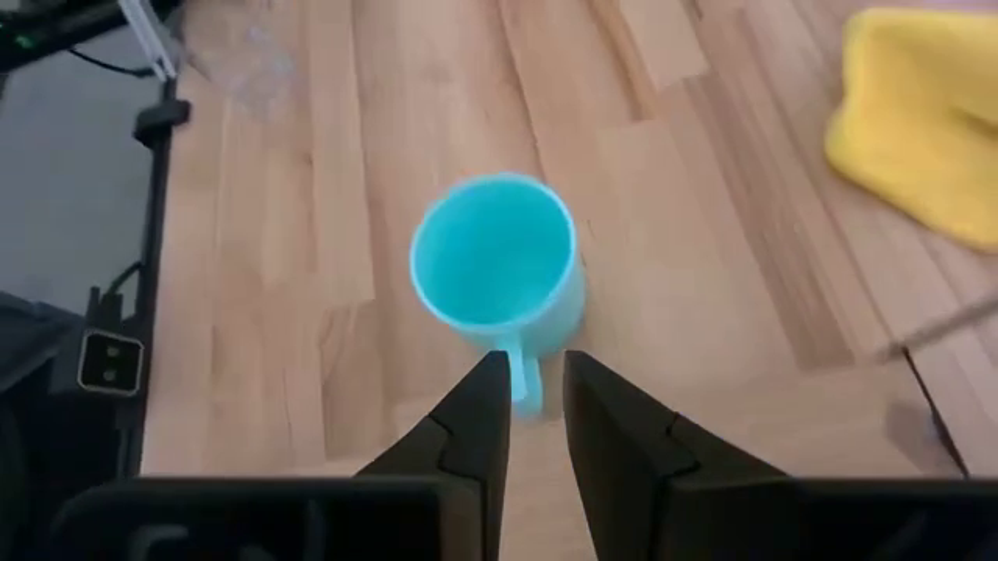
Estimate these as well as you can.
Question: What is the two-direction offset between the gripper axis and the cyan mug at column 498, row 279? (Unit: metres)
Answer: 0.011 m left, then 0.056 m down

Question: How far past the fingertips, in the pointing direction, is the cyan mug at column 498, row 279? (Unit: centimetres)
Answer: 21.1 cm

